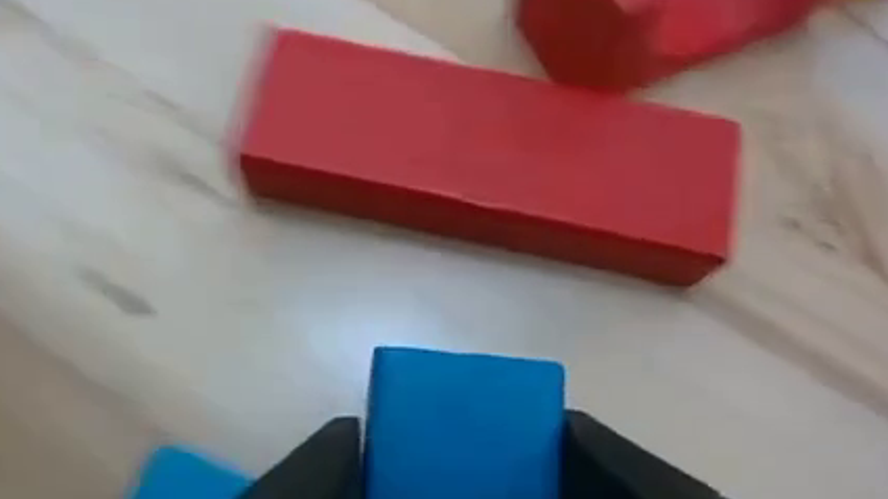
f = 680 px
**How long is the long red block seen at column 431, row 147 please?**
8.8 centimetres.

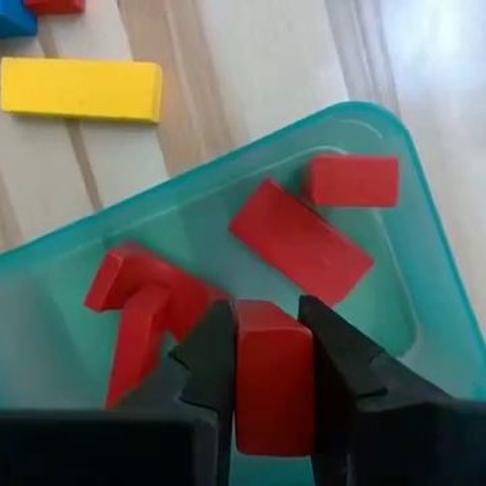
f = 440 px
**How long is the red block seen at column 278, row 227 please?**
5.8 centimetres.

